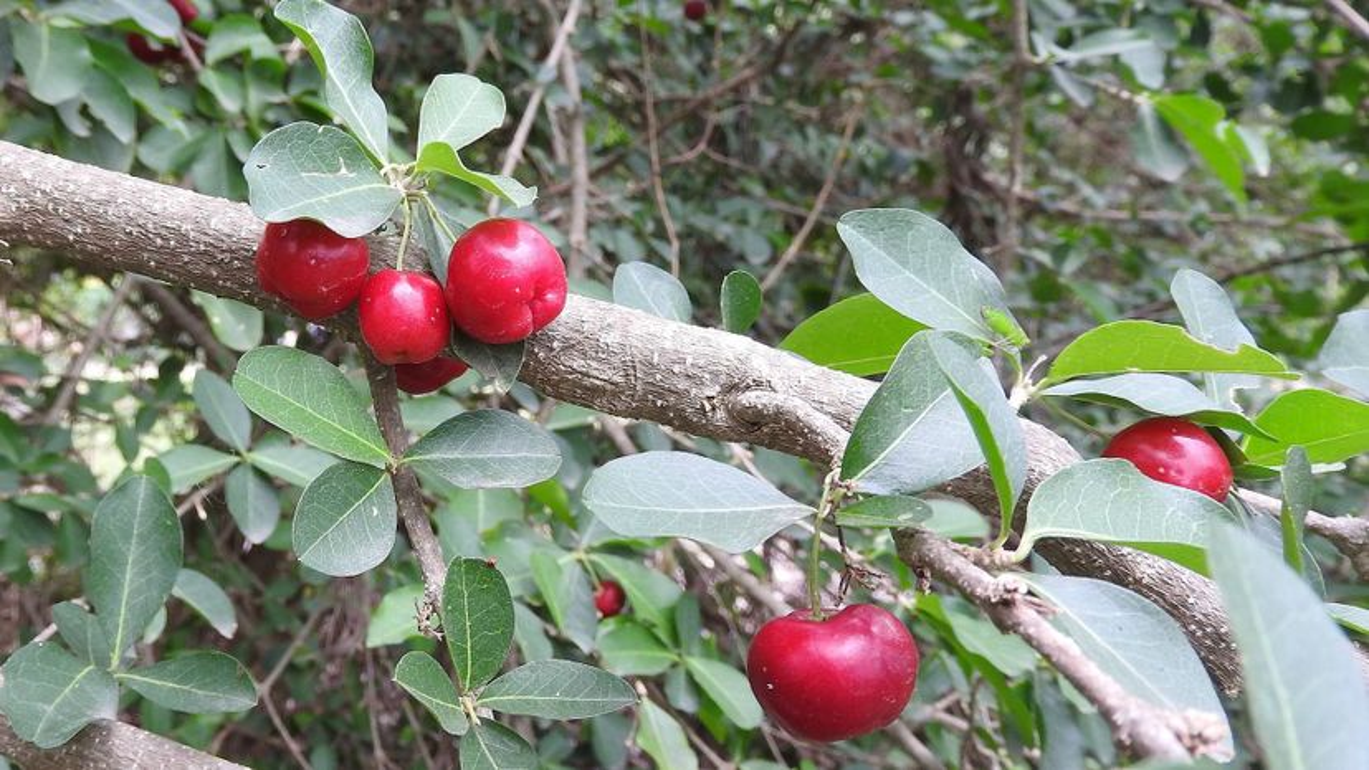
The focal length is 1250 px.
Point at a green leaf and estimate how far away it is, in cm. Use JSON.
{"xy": [1154, 354], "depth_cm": 17.2}
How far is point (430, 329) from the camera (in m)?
0.174
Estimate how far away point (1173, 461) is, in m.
0.176
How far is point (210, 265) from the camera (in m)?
0.187
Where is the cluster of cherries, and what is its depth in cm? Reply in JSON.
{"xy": [415, 301], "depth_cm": 17.3}
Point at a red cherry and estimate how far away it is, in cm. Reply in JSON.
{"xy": [834, 671], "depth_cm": 16.1}
